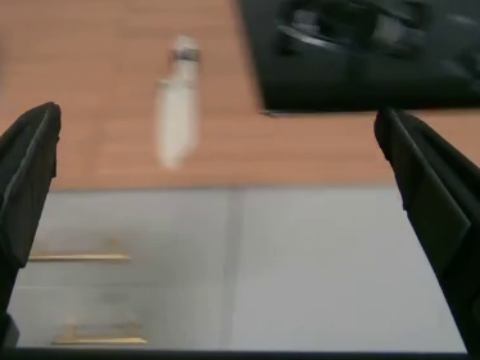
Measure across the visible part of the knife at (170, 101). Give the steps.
Actual size ≈ 5.5 cm
Opposite edges: (155, 101), (198, 101)
Apparent size = 198 − 155 = 43 px
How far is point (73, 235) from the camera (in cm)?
50.2
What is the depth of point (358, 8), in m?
0.66
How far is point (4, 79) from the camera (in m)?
0.57
